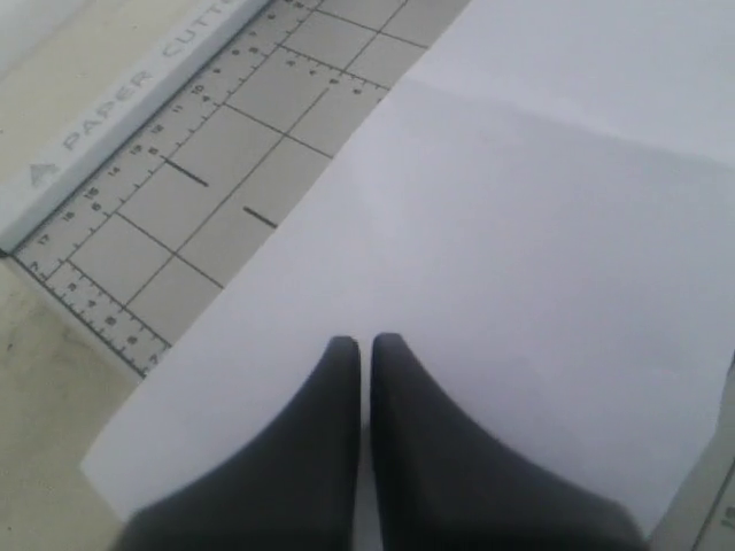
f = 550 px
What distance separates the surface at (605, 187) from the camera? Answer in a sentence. The estimated depth of the surface at (605, 187) from the camera is 0.14 meters.
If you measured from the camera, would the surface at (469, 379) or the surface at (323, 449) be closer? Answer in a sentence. Depth-wise, of the surface at (469, 379) and the surface at (323, 449), the nearer is the surface at (323, 449).
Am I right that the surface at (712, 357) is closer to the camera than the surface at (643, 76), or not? yes
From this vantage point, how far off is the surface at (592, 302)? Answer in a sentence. From the lens, the surface at (592, 302) is about 0.13 meters away.
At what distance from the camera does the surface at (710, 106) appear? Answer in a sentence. The camera is separated from the surface at (710, 106) by 0.15 meters.
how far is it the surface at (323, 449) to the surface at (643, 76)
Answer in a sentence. The surface at (323, 449) and the surface at (643, 76) sit about 0.14 meters from each other.
